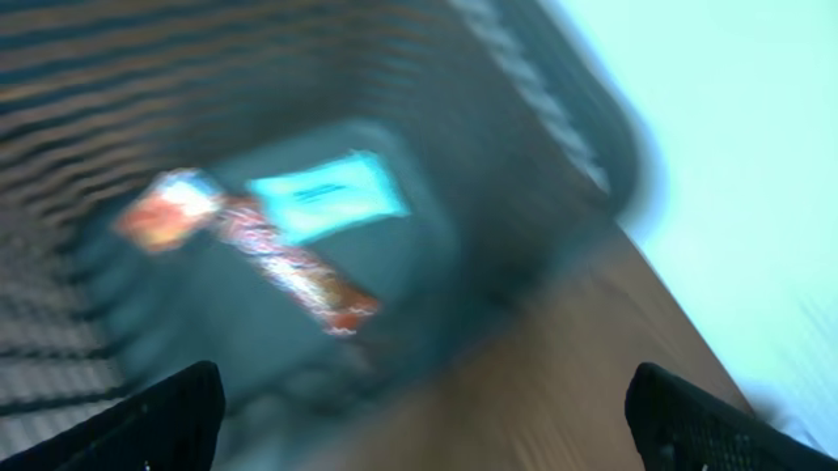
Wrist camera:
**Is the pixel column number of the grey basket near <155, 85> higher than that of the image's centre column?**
no

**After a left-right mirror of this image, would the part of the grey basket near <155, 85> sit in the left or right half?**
right

